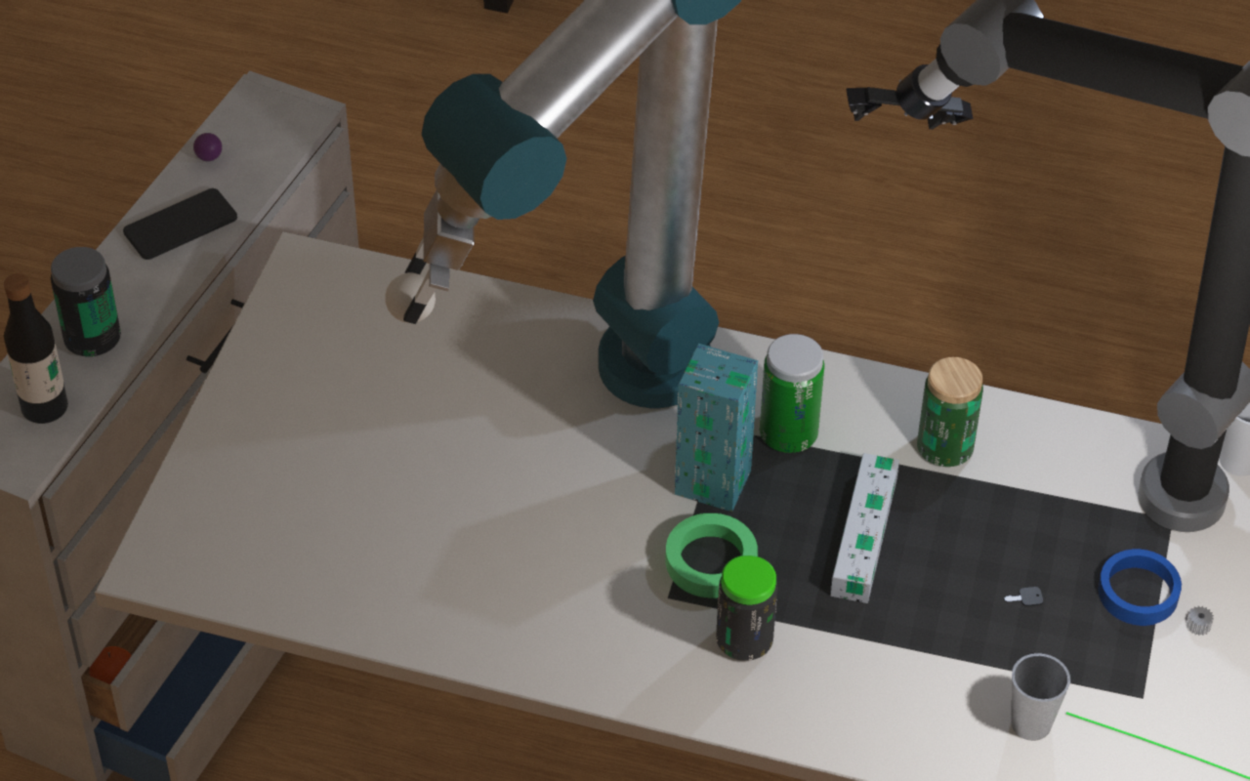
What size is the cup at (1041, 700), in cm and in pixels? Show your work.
Physical span ≈ 9.6 cm
Endpoints: (1041, 654), (1041, 738)
Apparent span = 738 − 654 = 84 px
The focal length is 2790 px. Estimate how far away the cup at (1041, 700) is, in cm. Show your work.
Depth = focal length × physical span ÷ apparent span = 2790 × 9.6 ÷ 84 = 318.9 cm
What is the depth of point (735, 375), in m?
3.257
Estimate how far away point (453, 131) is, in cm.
294.3
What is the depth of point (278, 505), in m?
3.388
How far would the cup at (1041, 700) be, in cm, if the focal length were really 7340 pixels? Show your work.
Depth = focal length × physical span ÷ apparent span = 7340 × 9.6 ÷ 84 = 838.9 cm
